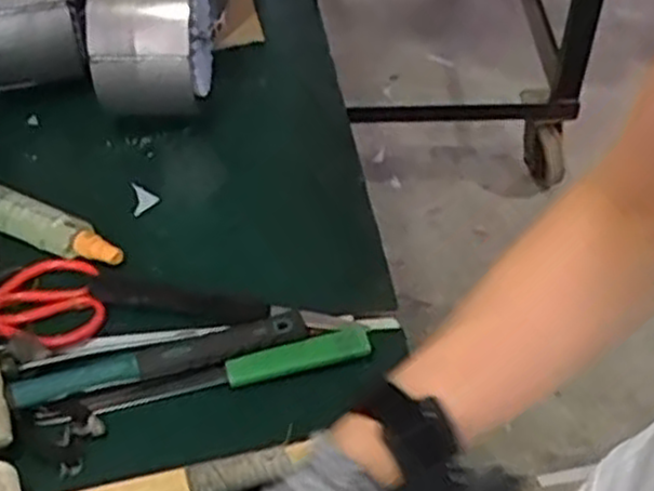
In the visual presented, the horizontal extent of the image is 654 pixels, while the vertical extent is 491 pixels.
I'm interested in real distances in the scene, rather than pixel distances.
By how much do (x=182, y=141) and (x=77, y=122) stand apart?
0.371ft

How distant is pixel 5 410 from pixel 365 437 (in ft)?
1.088

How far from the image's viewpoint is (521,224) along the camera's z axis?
72.67 inches

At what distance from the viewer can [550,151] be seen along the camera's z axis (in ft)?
5.883

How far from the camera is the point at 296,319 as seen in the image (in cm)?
69.5

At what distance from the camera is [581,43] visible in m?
1.614

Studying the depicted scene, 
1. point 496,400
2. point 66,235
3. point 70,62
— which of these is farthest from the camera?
point 70,62

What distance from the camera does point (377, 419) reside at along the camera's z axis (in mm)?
407

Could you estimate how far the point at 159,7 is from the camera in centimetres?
84.0

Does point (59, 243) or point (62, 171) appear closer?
point (59, 243)

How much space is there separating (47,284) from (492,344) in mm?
455

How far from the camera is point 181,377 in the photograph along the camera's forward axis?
2.172 feet

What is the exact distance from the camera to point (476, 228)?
178.3 centimetres

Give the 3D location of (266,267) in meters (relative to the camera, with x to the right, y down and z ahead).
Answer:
(-0.054, 0.020, 0.746)

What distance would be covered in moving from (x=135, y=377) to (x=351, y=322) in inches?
7.29

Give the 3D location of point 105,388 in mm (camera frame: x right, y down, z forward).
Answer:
(-172, 111, 646)

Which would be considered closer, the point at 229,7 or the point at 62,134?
the point at 62,134

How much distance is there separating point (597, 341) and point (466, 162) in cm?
160.5

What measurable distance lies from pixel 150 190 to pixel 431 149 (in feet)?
3.990

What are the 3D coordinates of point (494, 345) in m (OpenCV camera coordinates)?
(0.081, 0.048, 0.412)

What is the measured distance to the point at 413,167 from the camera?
6.374ft

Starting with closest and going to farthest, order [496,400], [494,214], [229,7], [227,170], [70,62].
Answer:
[496,400], [227,170], [70,62], [229,7], [494,214]

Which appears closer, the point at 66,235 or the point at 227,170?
the point at 66,235
